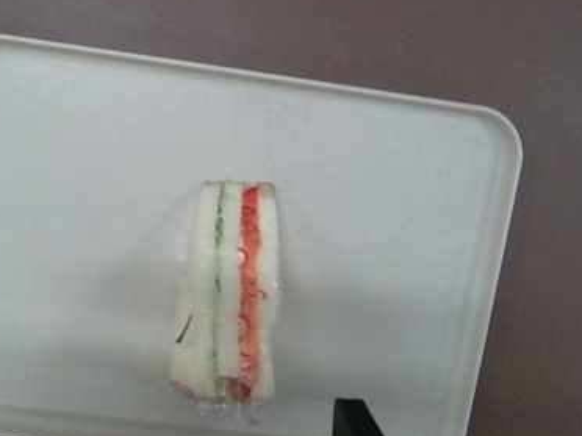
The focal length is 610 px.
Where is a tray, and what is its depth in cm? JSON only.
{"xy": [60, 221], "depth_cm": 40.3}
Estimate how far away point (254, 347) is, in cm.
38.8
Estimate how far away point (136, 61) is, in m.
0.393
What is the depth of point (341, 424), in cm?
13.7
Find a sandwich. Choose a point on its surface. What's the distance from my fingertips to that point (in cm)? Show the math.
Where the fingertips would meet: at (159, 407), depth ≈ 16.3 cm
Sandwich: at (229, 299), depth ≈ 38.6 cm
Ahead = object depth - fingertip depth = 38.6 - 16.3 = 22.3 cm
Right of the fingertips ≈ 2.8 cm
Down from the fingertips ≈ 0.3 cm
Total distance = √(ahead² + right² + down²) = √(22.3² + 2.8² + 0.3²) = 22.5 cm
